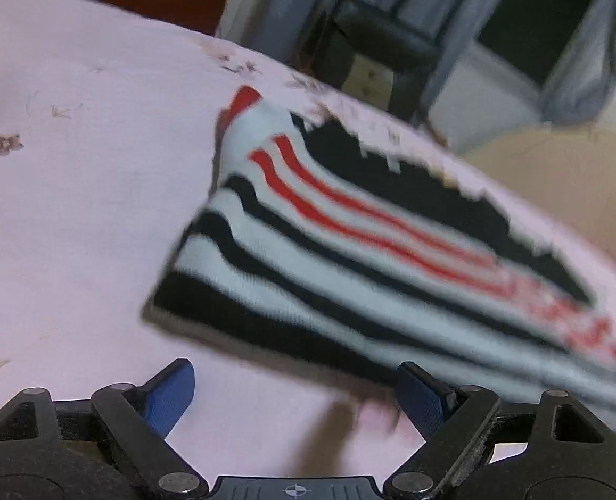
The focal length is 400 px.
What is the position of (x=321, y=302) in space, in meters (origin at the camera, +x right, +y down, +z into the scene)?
(0.006, 0.024, 0.184)

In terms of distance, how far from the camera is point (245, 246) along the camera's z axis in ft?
0.58

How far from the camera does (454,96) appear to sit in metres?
1.63

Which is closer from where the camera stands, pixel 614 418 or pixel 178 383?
pixel 178 383

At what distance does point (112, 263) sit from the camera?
155 millimetres

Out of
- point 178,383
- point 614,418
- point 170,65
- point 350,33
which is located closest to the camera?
point 178,383

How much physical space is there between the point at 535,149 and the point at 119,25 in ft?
6.01

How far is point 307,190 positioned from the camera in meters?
0.25

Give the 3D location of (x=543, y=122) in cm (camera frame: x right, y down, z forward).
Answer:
(113.4, -62.9, 160.8)

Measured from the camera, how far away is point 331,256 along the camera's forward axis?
21.4 centimetres

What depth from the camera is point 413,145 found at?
0.47 m

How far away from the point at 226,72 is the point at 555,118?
1787 millimetres

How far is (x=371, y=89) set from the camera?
1.36m

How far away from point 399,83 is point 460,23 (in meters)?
0.39

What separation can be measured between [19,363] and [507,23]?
6.512 feet

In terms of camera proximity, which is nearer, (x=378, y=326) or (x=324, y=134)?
(x=378, y=326)

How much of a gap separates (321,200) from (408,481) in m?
0.20

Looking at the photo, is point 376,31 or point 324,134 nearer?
point 324,134

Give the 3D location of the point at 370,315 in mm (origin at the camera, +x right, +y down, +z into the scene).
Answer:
(31, 32, 196)

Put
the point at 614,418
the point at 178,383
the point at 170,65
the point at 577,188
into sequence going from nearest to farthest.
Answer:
the point at 178,383 < the point at 614,418 < the point at 170,65 < the point at 577,188

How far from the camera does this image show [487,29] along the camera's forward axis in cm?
146.0

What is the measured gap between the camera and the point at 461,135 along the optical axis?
1.73 m

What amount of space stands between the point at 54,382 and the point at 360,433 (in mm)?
117
